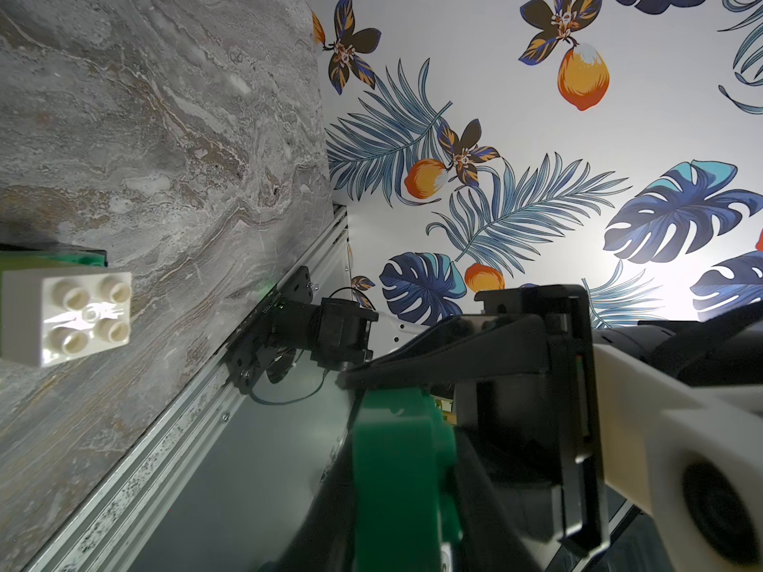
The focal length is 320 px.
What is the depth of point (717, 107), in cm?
49.7
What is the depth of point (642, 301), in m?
0.674
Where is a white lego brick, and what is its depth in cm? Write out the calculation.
Location: (64, 306)
Edge pixels: (65, 267), (65, 361)
Size in pixels = 361 - 267 = 94 px
Actual size ≈ 3.5 cm
Depth = focal length · actual size / size in pixels = 320 · 3.5 / 94 = 11.9 cm
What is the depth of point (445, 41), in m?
0.525
